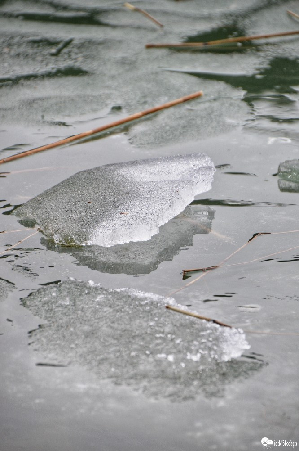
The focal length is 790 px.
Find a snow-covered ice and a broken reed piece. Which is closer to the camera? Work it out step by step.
Snow-covered ice: at (119, 200), depth: about 152.5 cm
Broken reed piece: at (196, 316), depth: about 124.3 cm
Depths: 124.3 < 152.5
Closer: broken reed piece
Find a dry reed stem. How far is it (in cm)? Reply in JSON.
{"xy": [213, 267], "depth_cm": 137.3}
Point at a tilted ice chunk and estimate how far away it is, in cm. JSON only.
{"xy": [135, 340], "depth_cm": 120.4}
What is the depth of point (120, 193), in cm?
155.2
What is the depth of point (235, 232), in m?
1.475
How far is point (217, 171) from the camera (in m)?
1.694
